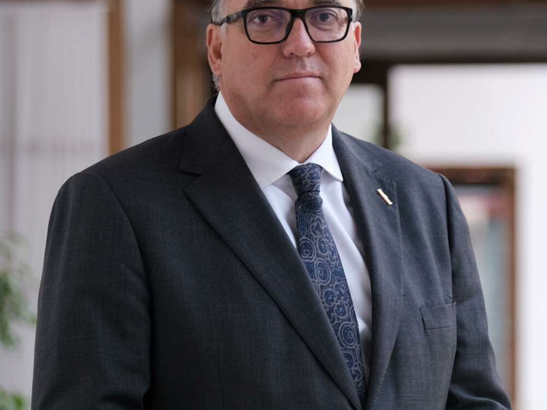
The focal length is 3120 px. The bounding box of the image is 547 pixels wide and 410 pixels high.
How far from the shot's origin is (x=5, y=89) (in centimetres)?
1114

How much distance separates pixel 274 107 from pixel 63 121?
299 inches

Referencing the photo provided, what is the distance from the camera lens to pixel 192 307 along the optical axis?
349 cm

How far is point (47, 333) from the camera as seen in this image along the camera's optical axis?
11.5 feet

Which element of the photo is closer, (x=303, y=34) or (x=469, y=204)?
(x=303, y=34)

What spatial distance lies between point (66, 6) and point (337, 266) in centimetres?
750

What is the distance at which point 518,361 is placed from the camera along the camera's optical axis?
73.2 feet

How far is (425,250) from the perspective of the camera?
3.84 metres

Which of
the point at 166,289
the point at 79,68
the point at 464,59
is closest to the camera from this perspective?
the point at 166,289

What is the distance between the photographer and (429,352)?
3717mm

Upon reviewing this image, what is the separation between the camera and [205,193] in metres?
3.61

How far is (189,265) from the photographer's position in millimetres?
3517

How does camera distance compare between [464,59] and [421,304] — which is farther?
[464,59]

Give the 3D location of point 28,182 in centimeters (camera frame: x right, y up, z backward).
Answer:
(-87, 8, -1115)

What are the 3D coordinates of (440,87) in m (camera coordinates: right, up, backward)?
(1.19, 0.84, -22.19)

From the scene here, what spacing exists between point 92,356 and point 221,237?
23 cm

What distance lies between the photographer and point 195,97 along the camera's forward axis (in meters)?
11.7

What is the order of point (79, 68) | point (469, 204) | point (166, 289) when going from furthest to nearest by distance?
1. point (469, 204)
2. point (79, 68)
3. point (166, 289)

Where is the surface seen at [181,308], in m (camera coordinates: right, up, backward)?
(-0.10, -0.12, -3.49)

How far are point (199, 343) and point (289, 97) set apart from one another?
320 mm

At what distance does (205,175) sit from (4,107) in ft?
24.8

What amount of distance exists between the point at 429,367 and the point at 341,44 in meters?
0.41

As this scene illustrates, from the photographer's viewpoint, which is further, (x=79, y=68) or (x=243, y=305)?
(x=79, y=68)
